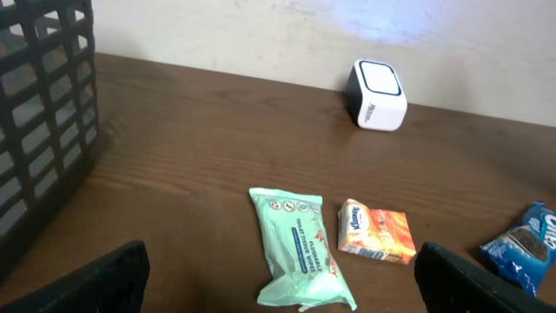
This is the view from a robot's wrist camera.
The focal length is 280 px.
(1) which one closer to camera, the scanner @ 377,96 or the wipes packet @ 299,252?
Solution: The wipes packet
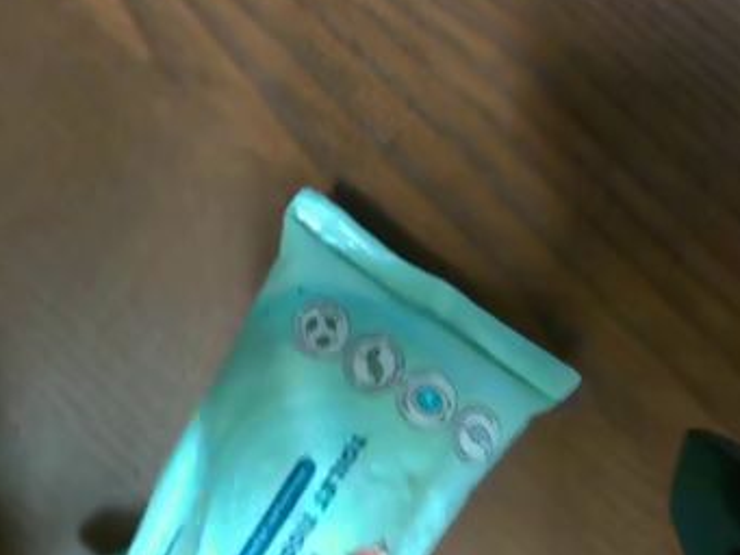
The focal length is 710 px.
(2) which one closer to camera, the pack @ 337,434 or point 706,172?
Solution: The pack @ 337,434
